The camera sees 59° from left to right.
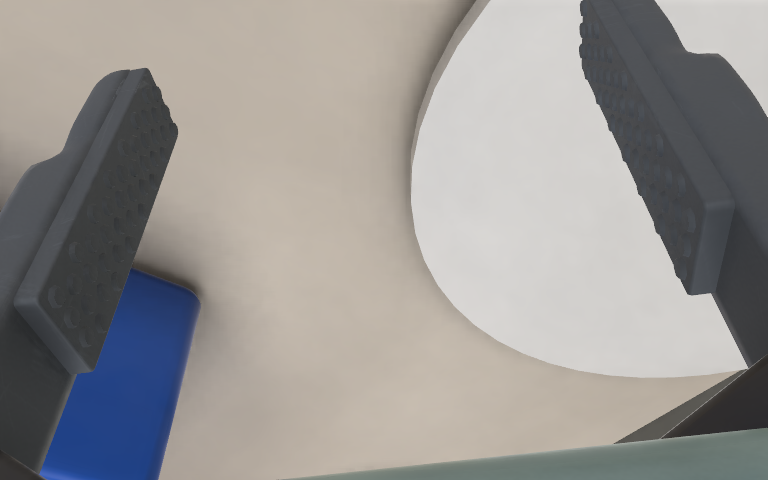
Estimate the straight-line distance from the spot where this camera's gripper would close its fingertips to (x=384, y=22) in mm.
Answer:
104

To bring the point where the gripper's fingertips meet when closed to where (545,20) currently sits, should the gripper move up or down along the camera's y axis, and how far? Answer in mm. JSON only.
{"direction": "up", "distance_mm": 34}

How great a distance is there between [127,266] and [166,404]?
178 mm

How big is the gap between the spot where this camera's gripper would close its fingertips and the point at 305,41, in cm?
10.9

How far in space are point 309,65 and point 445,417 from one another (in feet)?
0.793

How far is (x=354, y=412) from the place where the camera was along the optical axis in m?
0.398

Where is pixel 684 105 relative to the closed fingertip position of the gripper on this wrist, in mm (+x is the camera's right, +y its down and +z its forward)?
(43, 16, -41)

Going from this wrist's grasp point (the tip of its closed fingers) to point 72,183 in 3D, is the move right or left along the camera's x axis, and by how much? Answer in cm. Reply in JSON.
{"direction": "left", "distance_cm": 4.4}

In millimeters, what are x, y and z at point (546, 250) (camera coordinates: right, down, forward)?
(67, 4, 280)

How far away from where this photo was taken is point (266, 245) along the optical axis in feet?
0.984

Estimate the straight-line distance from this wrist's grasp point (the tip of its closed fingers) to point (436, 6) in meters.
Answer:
0.104

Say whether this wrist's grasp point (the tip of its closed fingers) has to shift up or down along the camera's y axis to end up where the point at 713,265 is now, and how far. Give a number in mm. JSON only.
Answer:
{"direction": "down", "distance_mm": 36}

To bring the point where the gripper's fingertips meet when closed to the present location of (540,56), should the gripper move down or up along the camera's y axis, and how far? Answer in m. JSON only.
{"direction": "up", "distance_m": 0.025}

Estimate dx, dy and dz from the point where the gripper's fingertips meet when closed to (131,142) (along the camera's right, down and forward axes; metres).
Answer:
(-0.040, 0.017, -0.013)

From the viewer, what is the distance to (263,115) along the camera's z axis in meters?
0.252

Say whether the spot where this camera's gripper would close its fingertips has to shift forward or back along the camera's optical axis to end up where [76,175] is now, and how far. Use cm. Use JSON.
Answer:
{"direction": "back", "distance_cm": 2.5}

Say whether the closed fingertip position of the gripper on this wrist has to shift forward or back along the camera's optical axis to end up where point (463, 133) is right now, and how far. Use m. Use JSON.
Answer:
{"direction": "forward", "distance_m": 0.108}

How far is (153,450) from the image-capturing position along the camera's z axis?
0.842 ft

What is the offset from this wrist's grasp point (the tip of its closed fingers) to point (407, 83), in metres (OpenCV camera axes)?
(0.012, -0.023, 0.112)

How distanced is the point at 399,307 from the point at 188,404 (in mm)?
147
